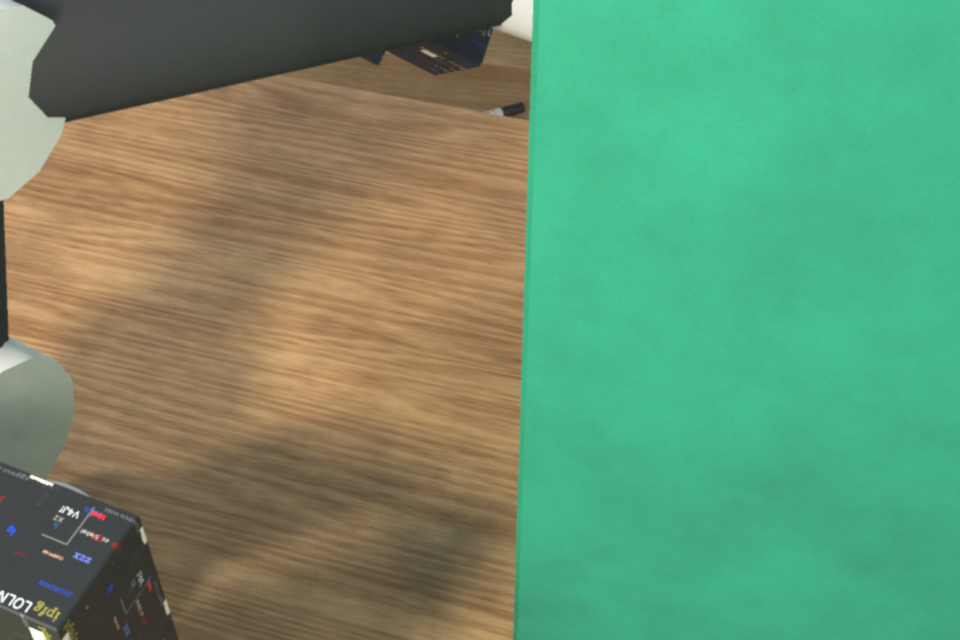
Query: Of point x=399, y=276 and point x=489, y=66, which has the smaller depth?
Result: point x=399, y=276
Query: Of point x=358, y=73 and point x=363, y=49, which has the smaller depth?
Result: point x=363, y=49
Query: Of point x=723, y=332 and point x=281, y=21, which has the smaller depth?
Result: point x=723, y=332
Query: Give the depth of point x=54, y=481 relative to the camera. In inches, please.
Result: 36.1 in
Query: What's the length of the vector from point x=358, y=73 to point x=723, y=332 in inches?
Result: 75.6 in
